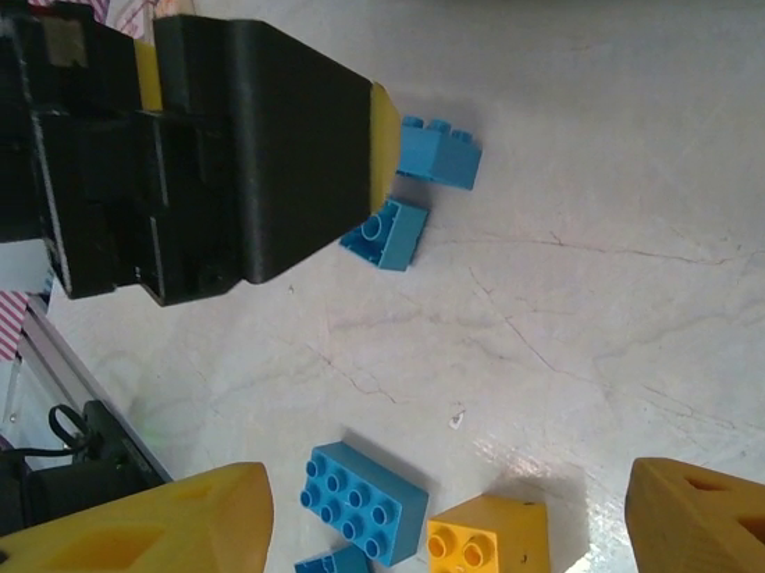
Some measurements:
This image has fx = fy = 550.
1. Suppose a bug flipped the camera feed horizontally. Would the flat blue brick at 365,502 then show up to the left or right of the orange brick at 487,555?
A) right B) left
A) right
2. Which way does the flat blue brick at 365,502 slide in the picture if it's pulled toward the orange brick at 487,555, right or left?
A) left B) right
B) right
